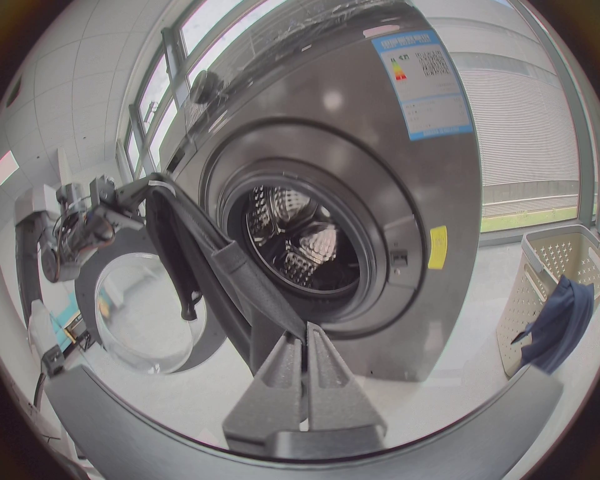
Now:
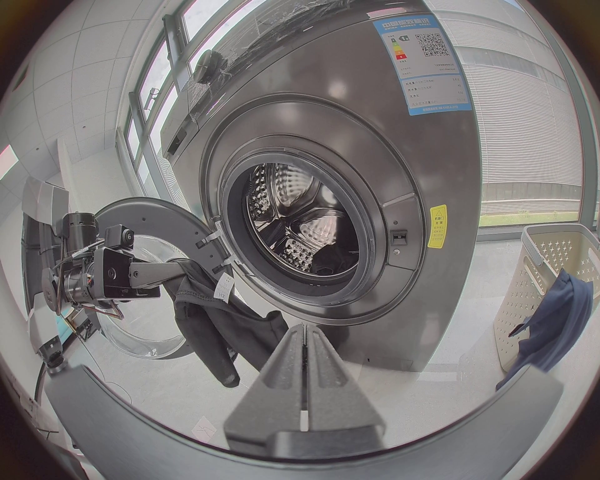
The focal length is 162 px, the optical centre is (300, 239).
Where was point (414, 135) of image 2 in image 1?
[413, 159]
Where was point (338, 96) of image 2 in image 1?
[336, 120]
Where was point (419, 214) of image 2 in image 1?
[419, 236]
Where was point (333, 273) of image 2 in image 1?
[335, 289]
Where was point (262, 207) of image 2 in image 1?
[261, 223]
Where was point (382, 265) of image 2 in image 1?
[383, 285]
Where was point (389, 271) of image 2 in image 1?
[390, 290]
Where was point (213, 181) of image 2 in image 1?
[213, 200]
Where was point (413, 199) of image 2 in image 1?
[412, 221]
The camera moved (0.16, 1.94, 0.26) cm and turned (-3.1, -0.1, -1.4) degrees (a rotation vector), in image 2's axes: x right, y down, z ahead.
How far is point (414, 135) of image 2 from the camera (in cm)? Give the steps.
Match in image 1: (413, 159)
Lens distortion: too large to triangulate
Depth ≈ 12.1 cm
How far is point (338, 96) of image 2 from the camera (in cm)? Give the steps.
Match in image 1: (336, 120)
Lens distortion: too large to triangulate
Depth ≈ 13.3 cm
